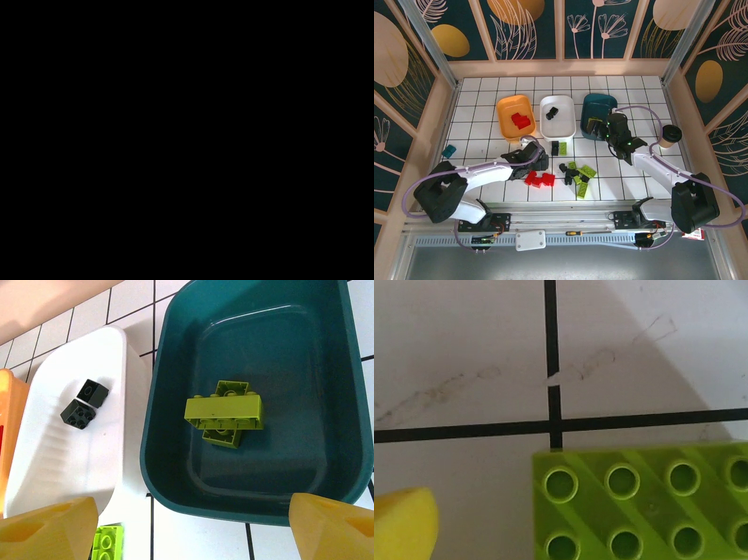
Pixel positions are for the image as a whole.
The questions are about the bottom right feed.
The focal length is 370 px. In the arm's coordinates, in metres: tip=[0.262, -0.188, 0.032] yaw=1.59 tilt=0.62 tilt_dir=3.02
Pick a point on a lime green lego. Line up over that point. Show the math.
Lime green lego: at (647, 506)
Going straight down, the gripper lands at: (619, 503)
Error right in the picture: about 0.008 m
Error up in the picture: about -0.001 m
Picture right, in the arm's axes = (cos(yaw), sin(yaw)) = (cos(1.59), sin(1.59)) = (-0.019, 1.000)
Picture up, in the arm's axes = (-sin(yaw), cos(yaw)) = (-1.000, -0.019)
Move = error right * picture right + error up * picture up = 0.008 * (-0.019, 1.000) + (-0.001) * (-1.000, -0.019) = (0.001, 0.008) m
Goal = tip + move = (0.262, -0.188) + (0.001, 0.008) = (0.263, -0.180) m
Length of the move = sqrt(0.001^2 + 0.008^2) = 0.008 m
Lined up already (within 0.02 m)? 0.008 < 0.02, so yes
